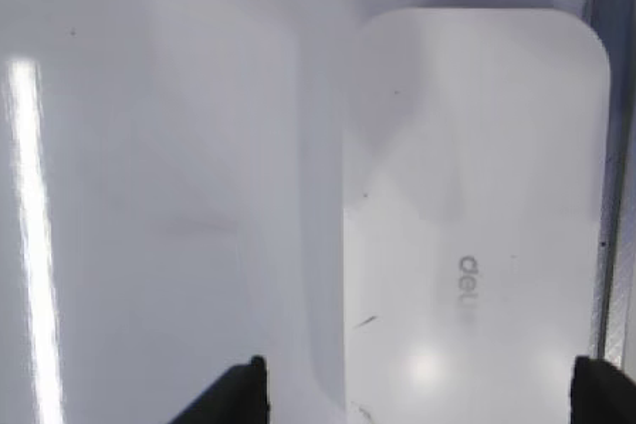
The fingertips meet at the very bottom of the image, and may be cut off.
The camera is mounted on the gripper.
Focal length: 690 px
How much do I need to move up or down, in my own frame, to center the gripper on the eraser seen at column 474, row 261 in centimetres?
Up 0.5 cm
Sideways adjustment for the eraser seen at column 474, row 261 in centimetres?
Right 1.5 cm
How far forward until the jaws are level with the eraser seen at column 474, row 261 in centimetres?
5.0 cm
